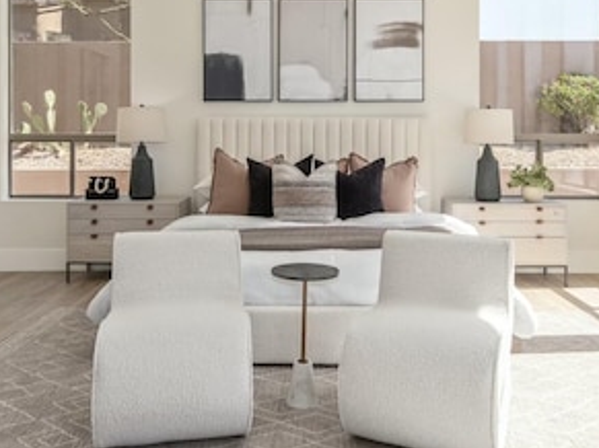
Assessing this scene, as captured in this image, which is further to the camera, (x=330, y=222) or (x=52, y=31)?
(x=52, y=31)

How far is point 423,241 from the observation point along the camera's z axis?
301cm

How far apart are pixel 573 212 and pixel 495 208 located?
0.95 metres

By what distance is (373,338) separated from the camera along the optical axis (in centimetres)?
272

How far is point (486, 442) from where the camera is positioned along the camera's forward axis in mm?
2584

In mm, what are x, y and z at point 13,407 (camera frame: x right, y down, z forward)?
(-1268, 806, 3254)

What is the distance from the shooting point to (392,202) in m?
5.38

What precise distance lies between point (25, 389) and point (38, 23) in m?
4.00

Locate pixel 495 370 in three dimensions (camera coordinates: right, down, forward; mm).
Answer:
(690, 510, 2548)

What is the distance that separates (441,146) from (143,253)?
378 centimetres

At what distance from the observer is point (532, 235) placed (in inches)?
229

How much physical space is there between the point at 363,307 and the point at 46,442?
65.7 inches

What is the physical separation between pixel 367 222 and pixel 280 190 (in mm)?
673

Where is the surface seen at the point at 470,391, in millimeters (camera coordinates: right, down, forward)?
(605, 584, 2567)

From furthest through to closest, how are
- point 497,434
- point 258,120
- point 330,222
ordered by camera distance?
point 258,120 > point 330,222 > point 497,434

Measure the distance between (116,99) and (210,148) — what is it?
104 cm

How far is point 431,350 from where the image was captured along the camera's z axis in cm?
262

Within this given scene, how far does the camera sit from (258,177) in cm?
532

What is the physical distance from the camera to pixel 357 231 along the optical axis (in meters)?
4.36

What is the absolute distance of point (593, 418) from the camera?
3113mm

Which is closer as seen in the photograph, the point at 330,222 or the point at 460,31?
the point at 330,222

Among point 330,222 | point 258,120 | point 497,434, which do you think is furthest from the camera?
point 258,120

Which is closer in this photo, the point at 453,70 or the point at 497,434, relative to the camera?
the point at 497,434
